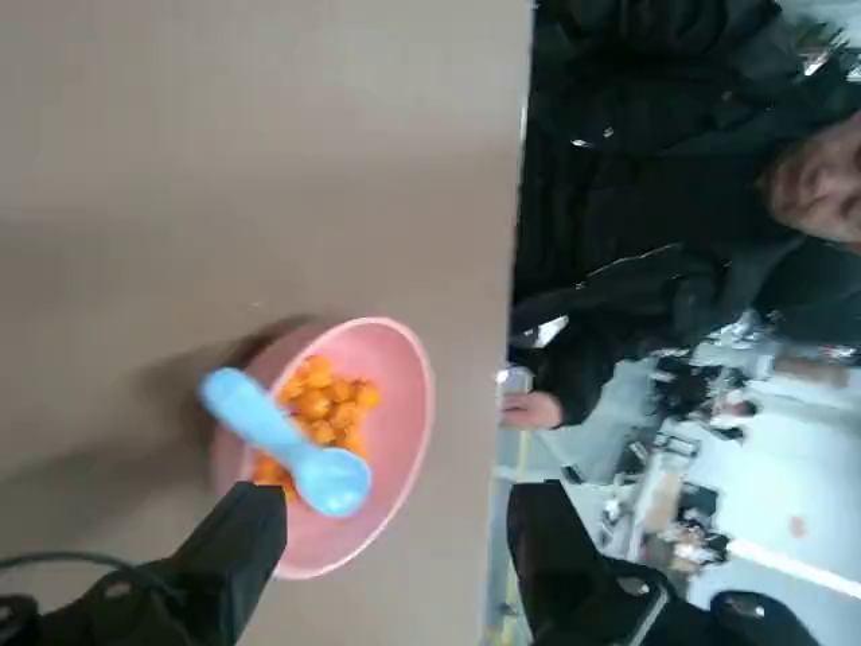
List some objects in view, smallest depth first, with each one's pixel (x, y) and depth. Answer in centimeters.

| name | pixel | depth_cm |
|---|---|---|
| blue spoon | [221, 384] | 18.8 |
| orange ball | [267, 470] | 26.7 |
| orange ball | [292, 389] | 27.9 |
| orange ball | [291, 494] | 28.4 |
| orange ball | [311, 405] | 28.6 |
| orange ball | [318, 369] | 28.7 |
| orange ball | [322, 432] | 29.2 |
| orange ball | [343, 415] | 30.0 |
| pink bowl | [385, 351] | 30.0 |
| orange ball | [339, 392] | 30.0 |
| orange ball | [354, 442] | 30.3 |
| orange ball | [366, 396] | 30.9 |

